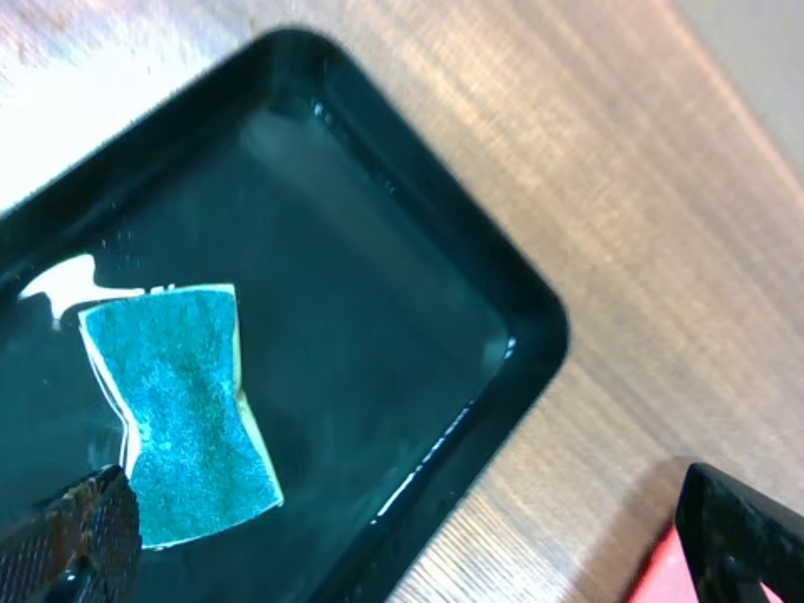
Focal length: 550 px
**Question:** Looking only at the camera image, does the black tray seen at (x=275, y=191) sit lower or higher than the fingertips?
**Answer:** Higher.

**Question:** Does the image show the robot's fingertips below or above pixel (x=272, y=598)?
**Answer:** Above.

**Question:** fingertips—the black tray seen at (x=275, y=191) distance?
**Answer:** Around 181 mm.

